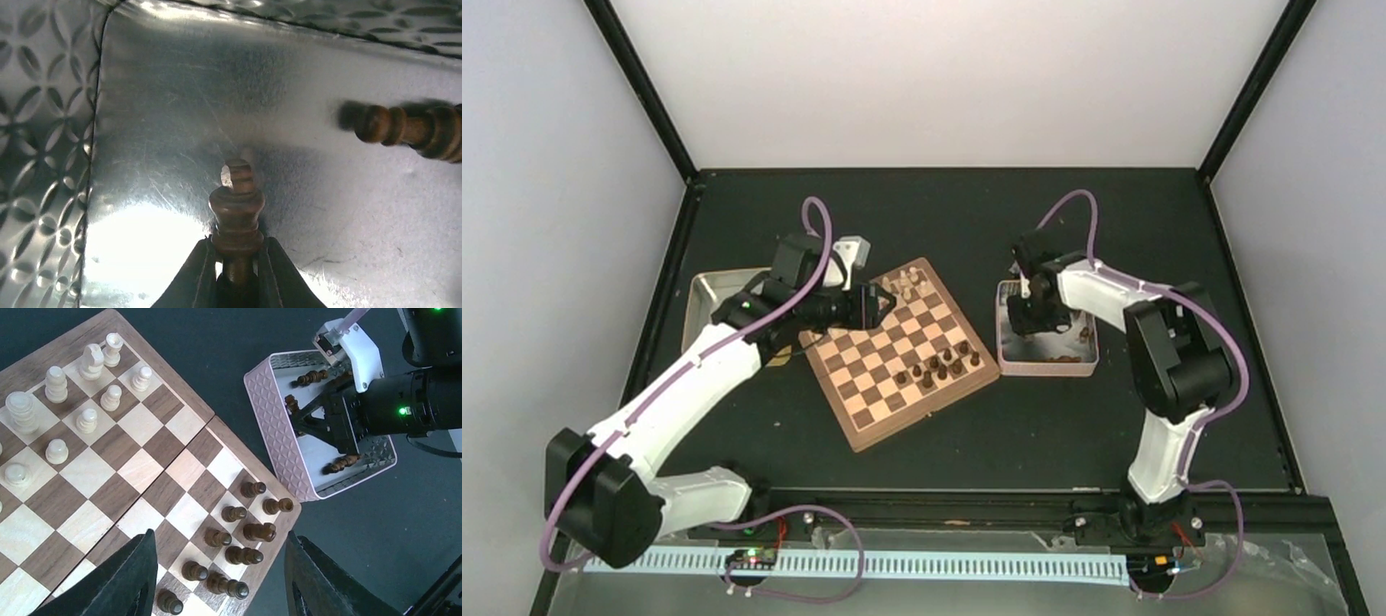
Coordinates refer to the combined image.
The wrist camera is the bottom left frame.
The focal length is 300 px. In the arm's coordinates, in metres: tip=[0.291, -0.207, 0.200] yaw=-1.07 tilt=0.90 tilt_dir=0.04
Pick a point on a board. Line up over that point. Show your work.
Board: at (120, 484)
Going straight down, the gripper lands at: (119, 548)
Offset right in the picture ≈ -0.006 m
Offset up in the picture ≈ 0.050 m
Picture right, in the arm's axes = (cos(yaw), sin(yaw)) = (cos(-1.07), sin(-1.07)) = (0.480, -0.877)
Picture up, in the arm's axes = (-sin(yaw), cos(yaw)) = (0.877, 0.480)
Move = offset right × picture right + offset up × picture up = -0.006 × (0.480, -0.877) + 0.050 × (0.877, 0.480) = (0.041, 0.029) m
Goal = tip + move = (0.291, -0.207) + (0.041, 0.029) = (0.332, -0.178) m
Length of the move = √(0.041² + 0.029²) = 0.050 m
Lined up to begin with (within 0.02 m)? 0.050 ≥ 0.02, so no
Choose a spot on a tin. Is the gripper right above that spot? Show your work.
Tin: at (275, 433)
Going straight down, the gripper lands at: (119, 548)
Offset right in the picture ≈ 0.158 m
Offset up in the picture ≈ 0.127 m
Picture right, in the arm's axes = (cos(yaw), sin(yaw)) = (cos(-1.07), sin(-1.07)) = (0.480, -0.877)
Picture up, in the arm's axes = (-sin(yaw), cos(yaw)) = (0.877, 0.480)
Move = offset right × picture right + offset up × picture up = 0.158 × (0.480, -0.877) + 0.127 × (0.877, 0.480) = (0.187, -0.078) m
Goal = tip + move = (0.291, -0.207) + (0.187, -0.078) = (0.478, -0.285) m
Length of the move = √(0.187² + (-0.078)²) = 0.203 m
Lined up (within 0.02 m)? 0.203 ≥ 0.02, so no
